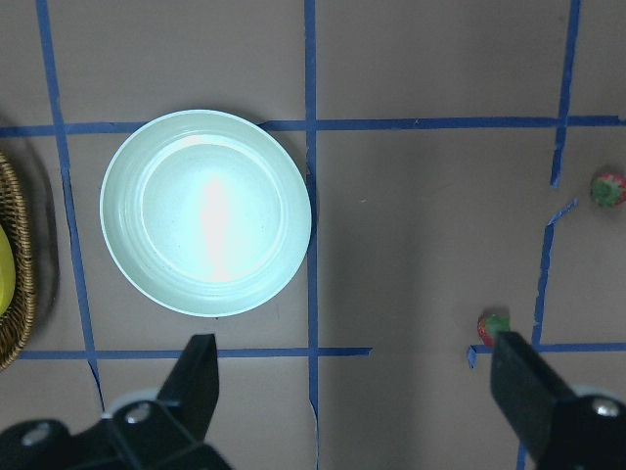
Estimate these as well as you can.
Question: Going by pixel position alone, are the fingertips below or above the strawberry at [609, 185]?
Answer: In the image, the fingertips are below the strawberry at [609, 185].

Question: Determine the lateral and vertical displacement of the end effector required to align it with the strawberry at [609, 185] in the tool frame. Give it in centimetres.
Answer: You'd move 25.1 centimetres right and 2.7 centimetres up.

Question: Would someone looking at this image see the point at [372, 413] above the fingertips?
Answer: No.

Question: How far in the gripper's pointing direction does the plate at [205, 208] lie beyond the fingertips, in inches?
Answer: Roughly 11.5 inches ahead of the tips.

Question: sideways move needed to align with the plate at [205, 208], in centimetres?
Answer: 13.0 centimetres left, roughly.

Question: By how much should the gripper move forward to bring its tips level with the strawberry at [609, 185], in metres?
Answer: Approximately 0.283 metres.

